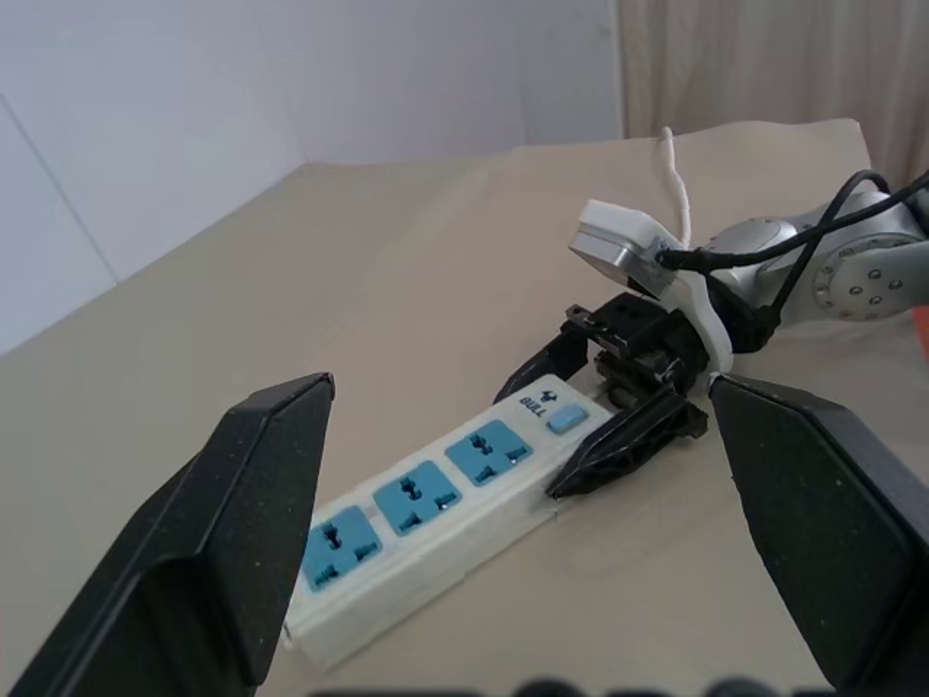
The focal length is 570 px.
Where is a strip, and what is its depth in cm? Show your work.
Position in the image: (437, 514)
Edges: (403, 458), (476, 567)
Apparent size = sqrt((476 - 403)^2 + (567 - 458)^2) = 131 px
Physical size: about 6.5 cm
Distance = focal length * physical size / apparent size = 570 * 6.5 / 131 = 28.3 cm
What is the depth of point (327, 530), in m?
0.27
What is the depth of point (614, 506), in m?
0.29
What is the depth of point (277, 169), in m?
0.91
